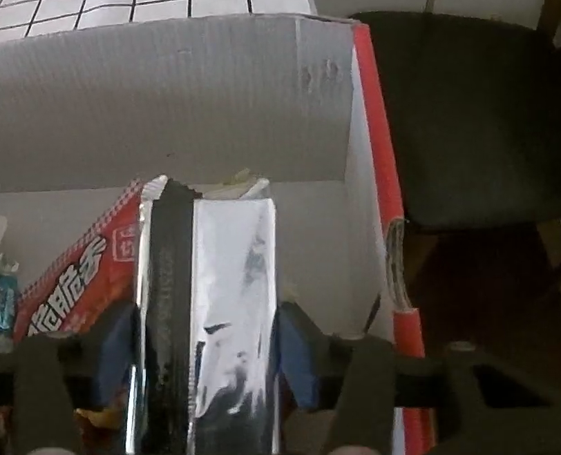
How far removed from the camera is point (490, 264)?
1.023 metres

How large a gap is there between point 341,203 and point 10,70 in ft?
0.583

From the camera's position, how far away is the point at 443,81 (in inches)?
29.78

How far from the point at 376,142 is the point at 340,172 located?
106 millimetres

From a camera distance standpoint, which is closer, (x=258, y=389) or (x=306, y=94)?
(x=258, y=389)

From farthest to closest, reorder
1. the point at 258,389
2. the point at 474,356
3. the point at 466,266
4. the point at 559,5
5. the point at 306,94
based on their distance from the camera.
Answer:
the point at 466,266 > the point at 559,5 > the point at 306,94 > the point at 258,389 > the point at 474,356

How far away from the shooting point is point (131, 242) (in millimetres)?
197

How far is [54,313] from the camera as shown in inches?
8.04

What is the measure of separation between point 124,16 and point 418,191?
43.2cm

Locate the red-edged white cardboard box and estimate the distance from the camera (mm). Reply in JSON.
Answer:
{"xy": [106, 109], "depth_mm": 228}

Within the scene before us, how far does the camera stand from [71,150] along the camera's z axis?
9.88 inches

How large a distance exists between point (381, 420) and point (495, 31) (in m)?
0.935

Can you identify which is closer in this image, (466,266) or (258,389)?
(258,389)

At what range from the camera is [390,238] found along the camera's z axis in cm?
15.0

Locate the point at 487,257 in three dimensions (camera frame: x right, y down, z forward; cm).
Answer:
(44.0, 6.8, 103.1)

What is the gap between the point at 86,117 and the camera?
0.231 meters

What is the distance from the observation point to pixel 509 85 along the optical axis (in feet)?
2.488

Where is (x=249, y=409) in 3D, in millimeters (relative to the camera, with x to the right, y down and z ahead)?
(-6, 44, 119)
